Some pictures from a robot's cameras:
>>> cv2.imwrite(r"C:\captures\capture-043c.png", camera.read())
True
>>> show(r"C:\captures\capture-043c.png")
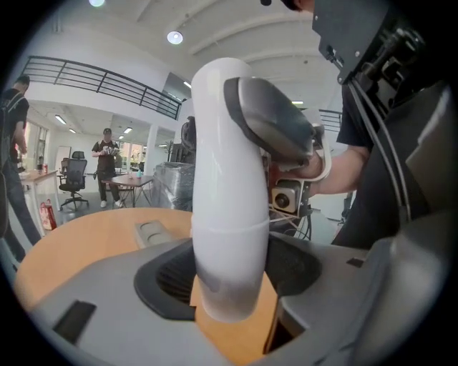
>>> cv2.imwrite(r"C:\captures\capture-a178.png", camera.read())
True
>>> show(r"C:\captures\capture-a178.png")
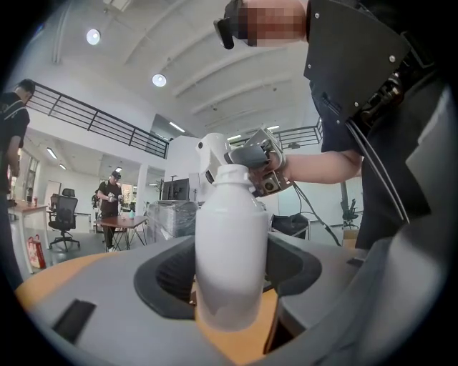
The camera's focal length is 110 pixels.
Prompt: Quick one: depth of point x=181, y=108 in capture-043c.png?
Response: From the lens, point x=181, y=108 in capture-043c.png is about 514cm away.

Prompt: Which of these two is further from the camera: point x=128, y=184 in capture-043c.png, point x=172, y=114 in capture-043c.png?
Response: Of point x=128, y=184 in capture-043c.png and point x=172, y=114 in capture-043c.png, the more remote from the camera is point x=172, y=114 in capture-043c.png.

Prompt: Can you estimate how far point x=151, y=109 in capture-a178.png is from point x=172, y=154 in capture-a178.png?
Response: In the real scene, point x=172, y=154 in capture-a178.png and point x=151, y=109 in capture-a178.png are separated by 321cm, point to point.

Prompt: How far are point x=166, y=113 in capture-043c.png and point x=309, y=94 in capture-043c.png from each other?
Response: Straight-line distance, point x=166, y=113 in capture-043c.png to point x=309, y=94 in capture-043c.png: 946cm.

